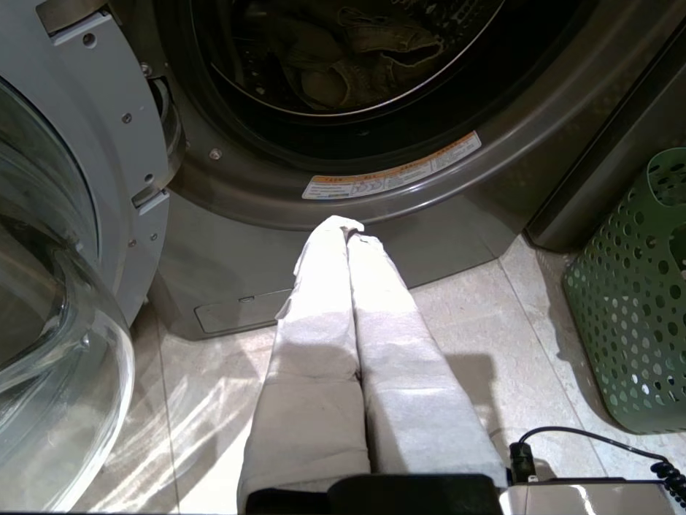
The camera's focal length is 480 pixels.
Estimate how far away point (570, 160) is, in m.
0.679
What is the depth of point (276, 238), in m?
0.616
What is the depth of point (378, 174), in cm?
60.8
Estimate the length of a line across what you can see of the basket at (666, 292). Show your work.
Real size ≈ 40.7 cm
Opposite edges: (666, 150), (666, 432)
Size in the image = 432 - 150 = 282 px
